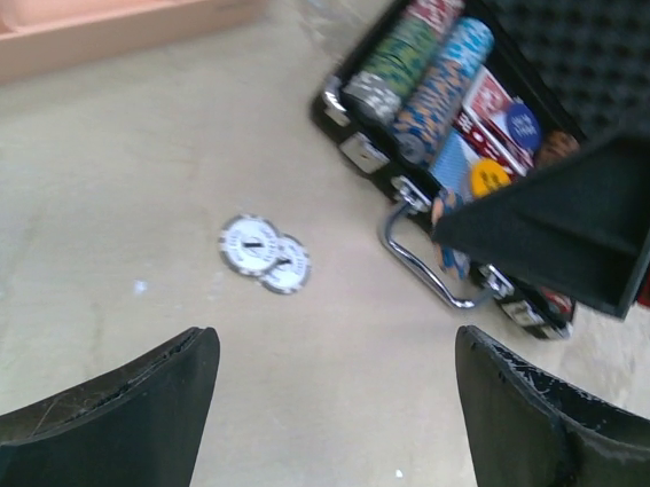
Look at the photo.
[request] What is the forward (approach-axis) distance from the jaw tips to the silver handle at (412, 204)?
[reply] Approx. 0.188 meters
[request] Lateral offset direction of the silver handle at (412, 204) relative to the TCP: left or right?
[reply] Right
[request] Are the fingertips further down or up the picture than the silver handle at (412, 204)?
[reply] Down
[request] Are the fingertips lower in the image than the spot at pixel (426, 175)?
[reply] Yes
